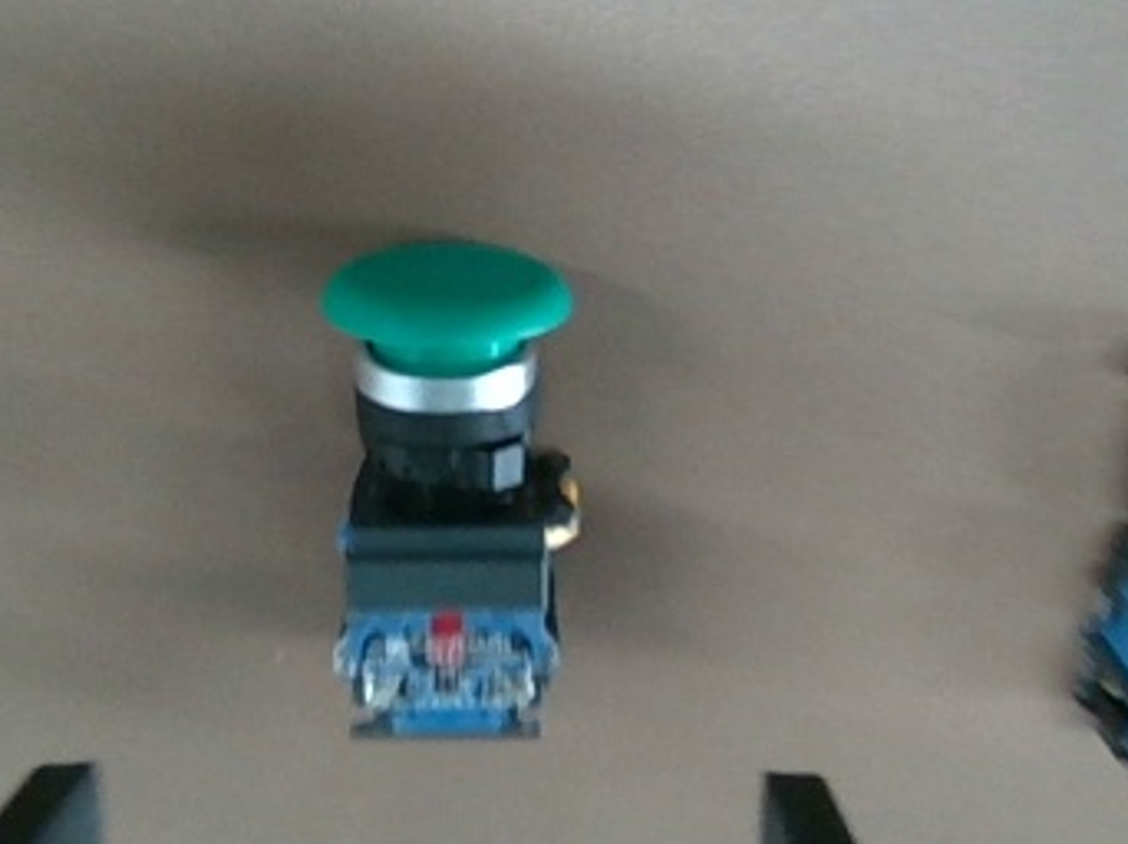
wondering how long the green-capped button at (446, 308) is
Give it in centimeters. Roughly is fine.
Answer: 4
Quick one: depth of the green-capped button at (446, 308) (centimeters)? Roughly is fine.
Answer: 19
